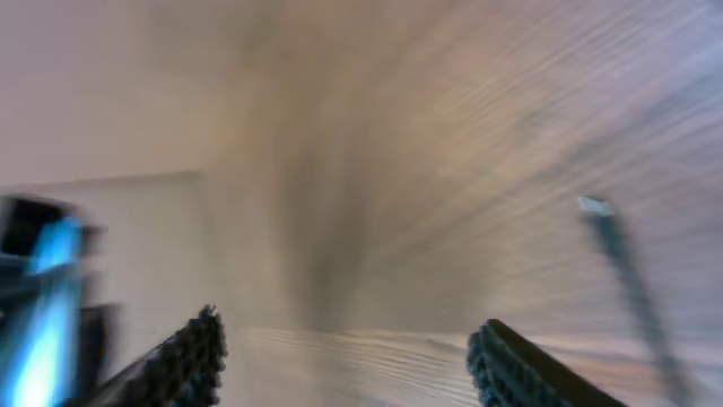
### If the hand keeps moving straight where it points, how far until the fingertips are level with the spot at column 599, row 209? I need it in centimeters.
~8.9cm

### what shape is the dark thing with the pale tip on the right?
long, thin and straight

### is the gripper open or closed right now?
it's open, with a wide gap between the two fingers.

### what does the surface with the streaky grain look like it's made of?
it looks like wood, or something with a wood-grain finish.

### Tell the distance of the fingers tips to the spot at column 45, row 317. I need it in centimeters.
~16.0cm

